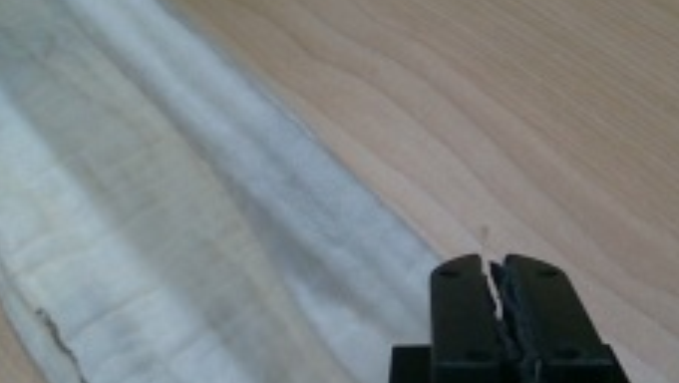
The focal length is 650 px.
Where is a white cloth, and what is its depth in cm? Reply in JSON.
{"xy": [207, 270], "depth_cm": 17.7}
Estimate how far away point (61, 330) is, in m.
0.169
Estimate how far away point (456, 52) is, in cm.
22.4
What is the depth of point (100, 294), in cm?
17.5
